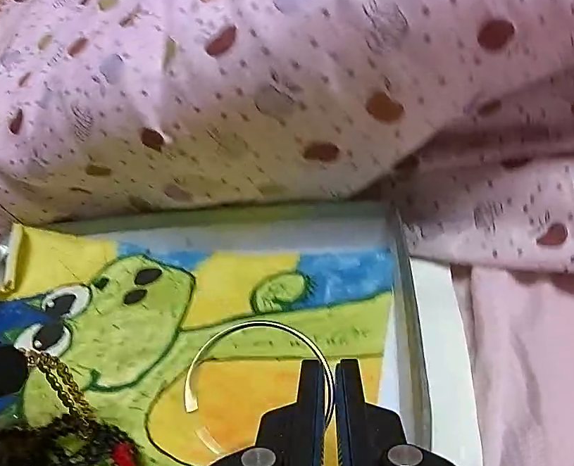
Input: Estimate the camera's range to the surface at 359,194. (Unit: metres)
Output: about 0.292 m
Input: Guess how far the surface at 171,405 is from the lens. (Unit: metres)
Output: about 0.203 m
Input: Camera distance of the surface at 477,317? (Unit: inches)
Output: about 8.6 in
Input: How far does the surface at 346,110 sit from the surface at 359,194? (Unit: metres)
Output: about 0.090 m
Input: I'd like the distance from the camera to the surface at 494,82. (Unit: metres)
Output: about 0.193 m
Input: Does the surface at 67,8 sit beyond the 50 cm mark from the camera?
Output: no
